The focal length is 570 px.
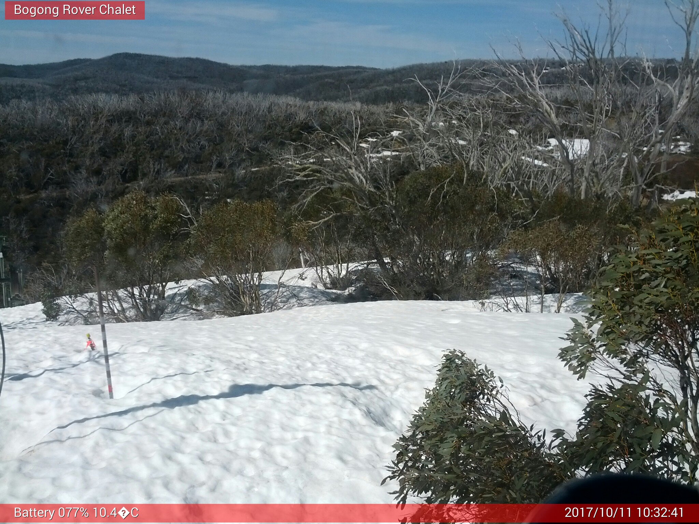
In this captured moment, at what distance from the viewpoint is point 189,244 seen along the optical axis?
12352 millimetres

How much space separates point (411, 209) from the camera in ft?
40.4

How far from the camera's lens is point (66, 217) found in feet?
89.8

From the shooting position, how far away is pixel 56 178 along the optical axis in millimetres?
31312

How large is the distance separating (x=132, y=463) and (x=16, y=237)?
25.3 m

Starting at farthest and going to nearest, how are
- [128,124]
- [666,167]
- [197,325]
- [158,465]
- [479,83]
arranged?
[128,124]
[666,167]
[479,83]
[197,325]
[158,465]

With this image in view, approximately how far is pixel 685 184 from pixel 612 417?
29.6 meters

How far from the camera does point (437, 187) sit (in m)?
12.3

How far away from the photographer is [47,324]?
10664 mm

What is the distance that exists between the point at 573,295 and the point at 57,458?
30.8 ft

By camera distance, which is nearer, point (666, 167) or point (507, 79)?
point (507, 79)

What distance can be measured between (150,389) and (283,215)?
9.01 m

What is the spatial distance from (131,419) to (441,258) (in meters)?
8.93

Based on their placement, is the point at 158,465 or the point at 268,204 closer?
the point at 158,465

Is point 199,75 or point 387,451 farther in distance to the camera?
point 199,75

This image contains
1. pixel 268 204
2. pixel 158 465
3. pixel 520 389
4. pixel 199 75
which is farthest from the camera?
pixel 199 75

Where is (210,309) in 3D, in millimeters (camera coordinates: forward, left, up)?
(12586, 3069, -1058)

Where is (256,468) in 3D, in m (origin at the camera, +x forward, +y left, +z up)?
(3.78, 0.62, -1.37)

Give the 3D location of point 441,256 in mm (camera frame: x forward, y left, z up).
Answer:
(12383, -2005, 122)

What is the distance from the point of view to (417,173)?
42.6 feet

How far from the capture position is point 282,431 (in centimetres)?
439

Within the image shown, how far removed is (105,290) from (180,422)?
8.58m

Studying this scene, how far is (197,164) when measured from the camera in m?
36.3
